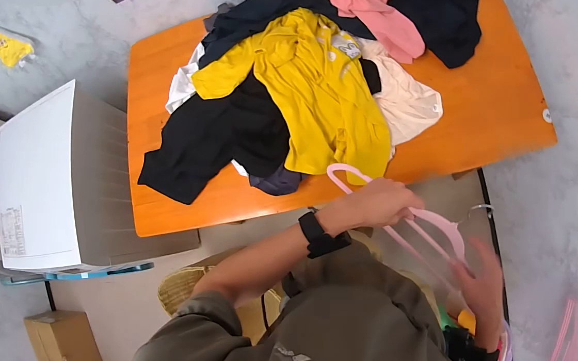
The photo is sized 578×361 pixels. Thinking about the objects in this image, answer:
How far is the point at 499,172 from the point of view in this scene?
114.3 cm

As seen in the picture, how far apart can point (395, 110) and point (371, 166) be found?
152mm

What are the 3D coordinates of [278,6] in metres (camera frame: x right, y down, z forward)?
(-0.042, -0.412, 0.684)

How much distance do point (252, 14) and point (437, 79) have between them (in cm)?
48.4

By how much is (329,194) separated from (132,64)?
0.693 metres

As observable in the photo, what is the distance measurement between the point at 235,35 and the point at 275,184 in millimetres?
358

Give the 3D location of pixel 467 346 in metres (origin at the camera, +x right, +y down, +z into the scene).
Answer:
(0.263, 0.273, 0.394)

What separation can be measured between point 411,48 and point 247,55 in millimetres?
388

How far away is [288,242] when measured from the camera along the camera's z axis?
1.390ft

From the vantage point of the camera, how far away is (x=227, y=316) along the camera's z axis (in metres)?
0.310

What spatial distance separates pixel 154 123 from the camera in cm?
80.1

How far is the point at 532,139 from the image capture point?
66.4 centimetres

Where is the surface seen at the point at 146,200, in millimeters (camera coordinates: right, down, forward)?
(-380, 57, 778)

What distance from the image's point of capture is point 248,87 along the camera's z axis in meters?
0.629

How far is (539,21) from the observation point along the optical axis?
623 mm

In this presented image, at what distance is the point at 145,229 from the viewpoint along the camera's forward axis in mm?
786

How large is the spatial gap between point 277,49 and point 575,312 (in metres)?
1.112

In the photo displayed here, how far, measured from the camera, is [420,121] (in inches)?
27.33
